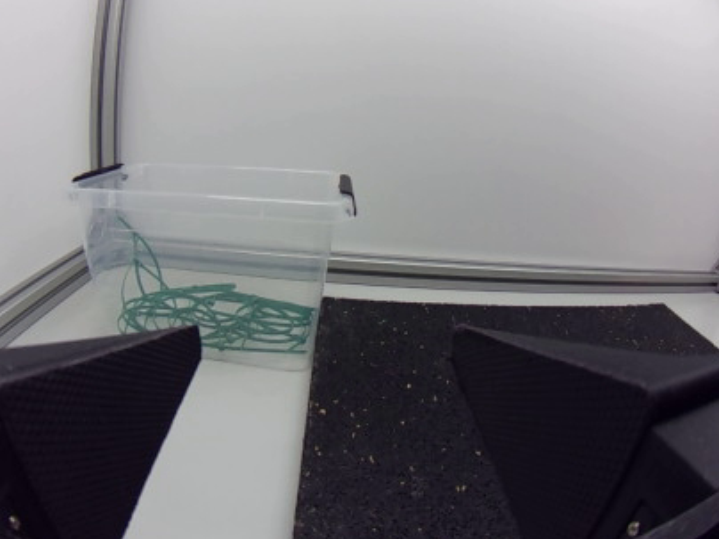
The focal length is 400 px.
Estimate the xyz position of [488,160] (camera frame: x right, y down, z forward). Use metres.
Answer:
(0.210, -0.170, 0.610)

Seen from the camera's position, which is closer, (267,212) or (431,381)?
(267,212)

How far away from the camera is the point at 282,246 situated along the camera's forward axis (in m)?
0.332

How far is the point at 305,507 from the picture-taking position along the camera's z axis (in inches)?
9.03

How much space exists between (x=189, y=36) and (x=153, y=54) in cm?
6.8

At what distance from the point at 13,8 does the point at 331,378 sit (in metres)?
0.563

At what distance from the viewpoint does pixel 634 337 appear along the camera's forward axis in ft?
1.550

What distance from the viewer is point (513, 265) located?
651 millimetres

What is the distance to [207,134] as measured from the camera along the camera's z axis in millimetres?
574

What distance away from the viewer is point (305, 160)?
23.57 inches

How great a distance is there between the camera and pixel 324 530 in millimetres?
215

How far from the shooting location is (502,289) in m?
0.638

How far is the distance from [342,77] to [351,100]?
0.038 metres

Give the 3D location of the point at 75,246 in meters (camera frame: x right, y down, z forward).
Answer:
(-0.434, -0.025, 0.510)

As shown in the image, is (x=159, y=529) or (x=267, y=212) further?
(x=267, y=212)

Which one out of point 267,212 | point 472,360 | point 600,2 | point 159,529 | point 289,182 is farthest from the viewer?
point 600,2

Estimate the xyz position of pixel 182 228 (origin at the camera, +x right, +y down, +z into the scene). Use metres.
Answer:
(-0.151, -0.033, 0.321)

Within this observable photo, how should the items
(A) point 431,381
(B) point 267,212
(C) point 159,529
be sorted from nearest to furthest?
1. (C) point 159,529
2. (B) point 267,212
3. (A) point 431,381

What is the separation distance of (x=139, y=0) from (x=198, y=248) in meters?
0.495

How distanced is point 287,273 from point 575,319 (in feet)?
1.377

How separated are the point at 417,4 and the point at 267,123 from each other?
0.985 feet

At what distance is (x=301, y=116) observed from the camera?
573mm

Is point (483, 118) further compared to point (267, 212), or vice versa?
point (483, 118)
